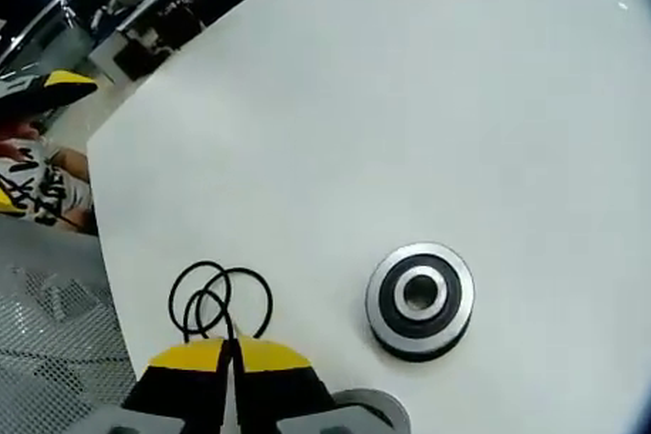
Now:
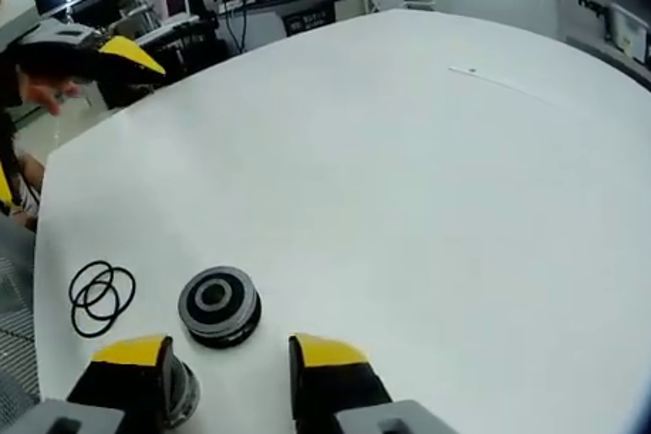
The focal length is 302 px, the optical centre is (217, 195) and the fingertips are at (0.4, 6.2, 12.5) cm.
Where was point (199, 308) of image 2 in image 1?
[403, 315]
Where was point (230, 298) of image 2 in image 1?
[445, 301]
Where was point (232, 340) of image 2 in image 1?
[438, 353]
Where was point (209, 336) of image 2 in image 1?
[413, 350]
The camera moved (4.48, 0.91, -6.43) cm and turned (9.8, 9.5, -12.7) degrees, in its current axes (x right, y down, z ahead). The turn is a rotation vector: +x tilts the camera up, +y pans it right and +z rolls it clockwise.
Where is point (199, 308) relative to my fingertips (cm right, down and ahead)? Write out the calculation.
In image 1: (403, 315)
Lens distortion: too large to triangulate
Depth by eye: about 14.3 cm
Right of the camera: about -0.9 cm
Down from the camera: about 5.6 cm
From the fingertips = (right, down, depth) - fingertips = (-0.9, 5.6, 14.3) - (0.4, 6.2, 12.5) = (-1.3, -0.6, 1.8) cm
Between the fingers? no
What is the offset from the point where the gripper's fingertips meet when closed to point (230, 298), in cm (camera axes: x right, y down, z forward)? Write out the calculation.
In image 1: (445, 301)
Lens distortion: too large to triangulate
Depth by eye: about 14.2 cm
Right of the camera: about 0.7 cm
Down from the camera: about 5.0 cm
From the fingertips = (right, down, depth) - fingertips = (0.7, 5.0, 14.2) - (0.4, 6.2, 12.5) = (0.3, -1.2, 1.7) cm
Between the fingers? no
